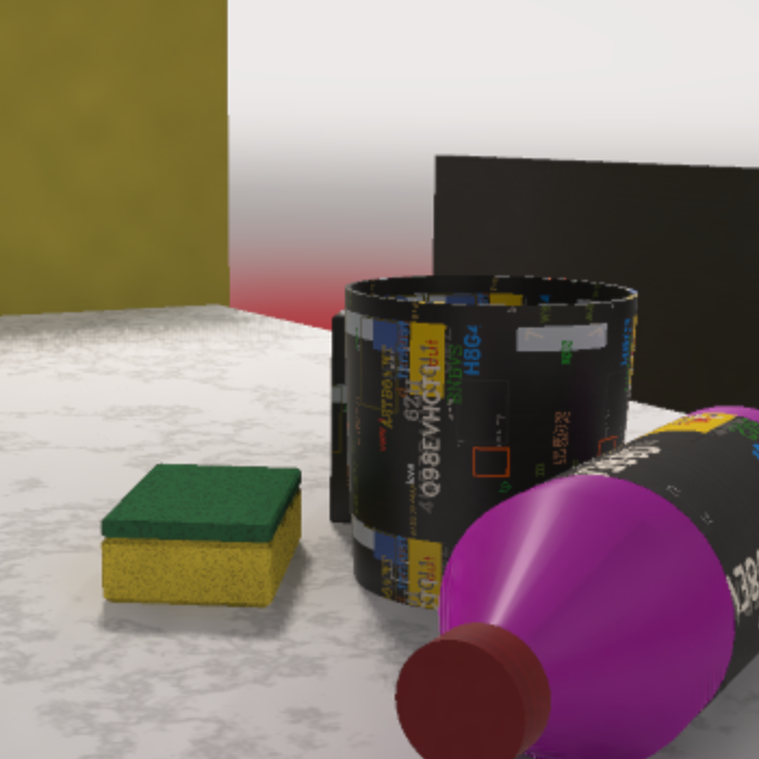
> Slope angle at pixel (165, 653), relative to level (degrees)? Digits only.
0
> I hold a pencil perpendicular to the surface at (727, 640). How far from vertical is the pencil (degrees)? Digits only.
90
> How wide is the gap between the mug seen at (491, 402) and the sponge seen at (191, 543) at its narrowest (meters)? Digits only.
0.02
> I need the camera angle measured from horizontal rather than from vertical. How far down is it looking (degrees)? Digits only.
9
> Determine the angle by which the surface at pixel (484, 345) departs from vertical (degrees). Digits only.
1
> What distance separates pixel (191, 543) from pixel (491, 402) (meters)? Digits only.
0.11
